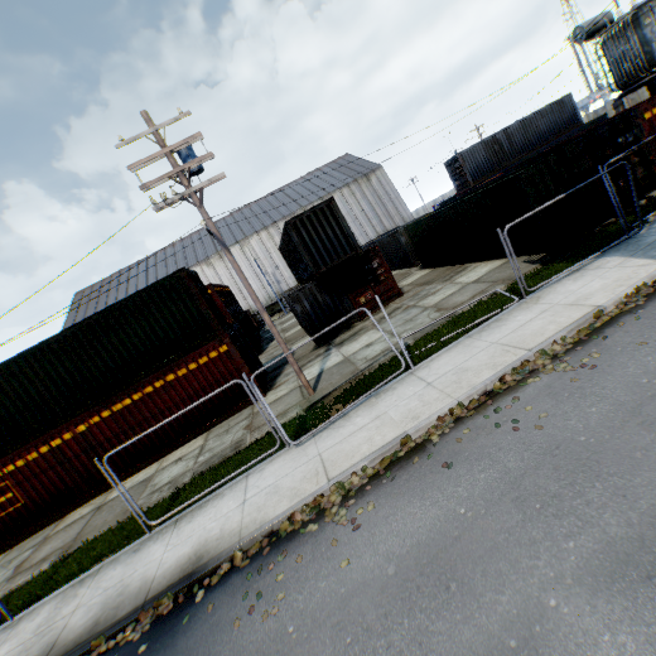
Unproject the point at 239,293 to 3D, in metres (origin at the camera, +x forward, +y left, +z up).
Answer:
(54.43, 11.66, 4.62)

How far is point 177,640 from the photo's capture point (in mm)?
6313

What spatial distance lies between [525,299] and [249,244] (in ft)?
158

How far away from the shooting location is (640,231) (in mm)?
10929

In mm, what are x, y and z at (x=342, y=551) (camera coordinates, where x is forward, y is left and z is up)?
(6038, -229, -3307)

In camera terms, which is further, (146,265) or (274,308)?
(146,265)

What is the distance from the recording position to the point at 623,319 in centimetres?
756

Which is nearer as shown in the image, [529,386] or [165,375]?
[529,386]

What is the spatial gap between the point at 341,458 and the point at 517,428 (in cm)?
353

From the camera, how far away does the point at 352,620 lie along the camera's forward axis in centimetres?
486

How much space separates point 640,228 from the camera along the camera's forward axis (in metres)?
10.4

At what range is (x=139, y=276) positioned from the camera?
58839 millimetres

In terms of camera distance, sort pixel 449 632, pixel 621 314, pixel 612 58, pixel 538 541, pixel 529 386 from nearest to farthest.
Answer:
pixel 449 632, pixel 538 541, pixel 529 386, pixel 621 314, pixel 612 58

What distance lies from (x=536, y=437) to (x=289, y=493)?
4.75 meters

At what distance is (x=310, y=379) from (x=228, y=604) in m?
9.37

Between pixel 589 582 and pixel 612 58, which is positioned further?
pixel 612 58

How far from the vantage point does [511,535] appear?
15.3ft

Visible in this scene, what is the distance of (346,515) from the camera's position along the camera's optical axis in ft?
22.3

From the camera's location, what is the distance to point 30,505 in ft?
52.1

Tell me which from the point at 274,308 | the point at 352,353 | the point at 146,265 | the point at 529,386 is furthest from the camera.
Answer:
the point at 146,265

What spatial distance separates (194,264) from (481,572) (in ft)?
180

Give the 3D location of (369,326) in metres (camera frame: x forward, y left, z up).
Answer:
(18.69, -1.94, 0.09)

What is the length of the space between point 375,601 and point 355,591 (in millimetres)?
392
